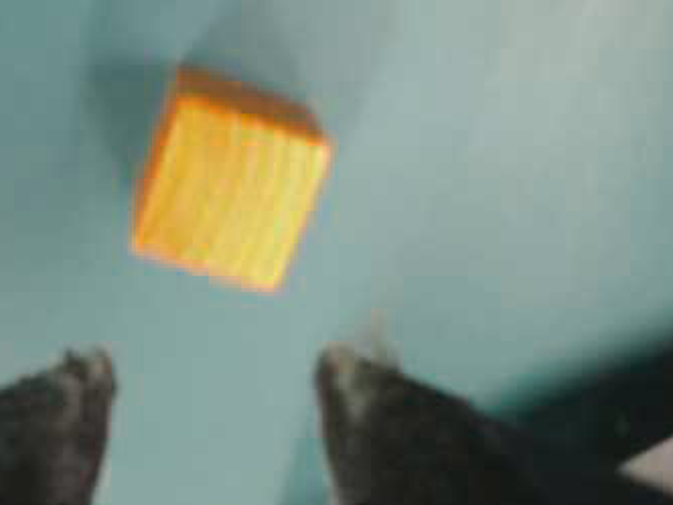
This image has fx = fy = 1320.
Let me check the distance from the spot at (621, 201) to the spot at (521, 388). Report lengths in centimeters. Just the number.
3.9

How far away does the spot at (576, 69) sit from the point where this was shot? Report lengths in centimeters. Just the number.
22.8

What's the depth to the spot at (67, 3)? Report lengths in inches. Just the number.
8.3

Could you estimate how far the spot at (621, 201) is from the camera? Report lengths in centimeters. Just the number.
23.7

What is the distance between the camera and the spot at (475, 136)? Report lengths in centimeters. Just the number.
23.0

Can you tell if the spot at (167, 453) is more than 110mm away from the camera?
Yes

